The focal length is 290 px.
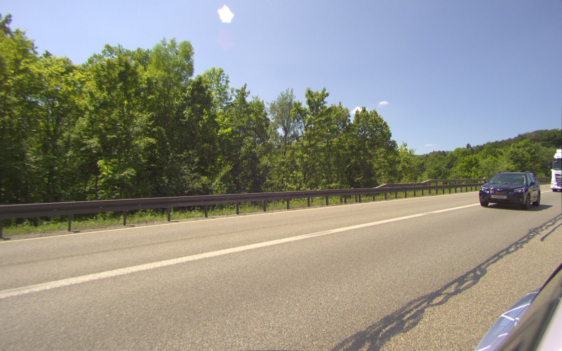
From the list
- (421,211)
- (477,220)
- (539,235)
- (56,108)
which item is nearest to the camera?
(539,235)

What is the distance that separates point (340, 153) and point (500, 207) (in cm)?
1992

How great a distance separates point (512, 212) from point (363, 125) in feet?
64.9

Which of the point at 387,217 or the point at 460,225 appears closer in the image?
the point at 460,225

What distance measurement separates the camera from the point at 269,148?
25592 mm

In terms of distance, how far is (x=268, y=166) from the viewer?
2610 cm

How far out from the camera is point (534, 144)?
253ft

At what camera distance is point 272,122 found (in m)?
26.1

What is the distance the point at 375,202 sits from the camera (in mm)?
15352

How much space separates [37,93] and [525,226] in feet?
72.5

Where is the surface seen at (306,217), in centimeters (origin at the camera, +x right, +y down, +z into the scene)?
(100, 149, 993)

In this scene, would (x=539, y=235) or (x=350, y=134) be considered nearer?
(x=539, y=235)

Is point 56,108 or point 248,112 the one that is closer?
point 56,108

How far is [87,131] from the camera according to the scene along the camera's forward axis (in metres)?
14.9

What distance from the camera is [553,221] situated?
940 cm

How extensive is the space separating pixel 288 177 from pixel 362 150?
487 inches

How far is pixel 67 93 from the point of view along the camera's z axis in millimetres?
15609

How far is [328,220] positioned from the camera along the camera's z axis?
9.28m

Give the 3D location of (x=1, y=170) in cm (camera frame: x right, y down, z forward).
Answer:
(-1244, -8, 1311)

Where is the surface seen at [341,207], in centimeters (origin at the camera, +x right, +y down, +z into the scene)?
(290, 152, 1312)

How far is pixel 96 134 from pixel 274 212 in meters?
11.4

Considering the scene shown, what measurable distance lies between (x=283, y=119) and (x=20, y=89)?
17.0 m

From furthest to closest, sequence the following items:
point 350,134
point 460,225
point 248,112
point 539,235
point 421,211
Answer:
point 350,134
point 248,112
point 421,211
point 460,225
point 539,235
